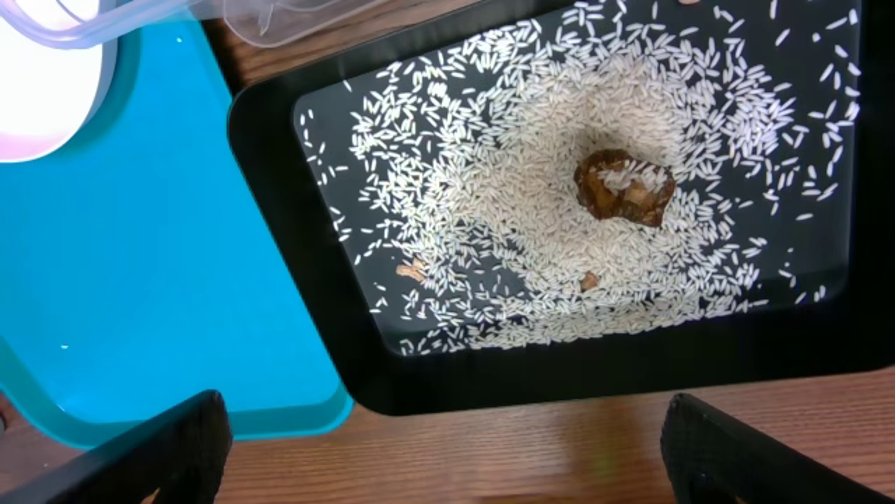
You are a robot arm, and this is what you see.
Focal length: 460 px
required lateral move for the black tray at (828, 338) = right
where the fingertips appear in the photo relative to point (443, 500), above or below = above
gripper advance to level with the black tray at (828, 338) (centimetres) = 10.9
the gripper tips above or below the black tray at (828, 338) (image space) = below
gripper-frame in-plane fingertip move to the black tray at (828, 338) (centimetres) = right: 18.5, down: 5.8
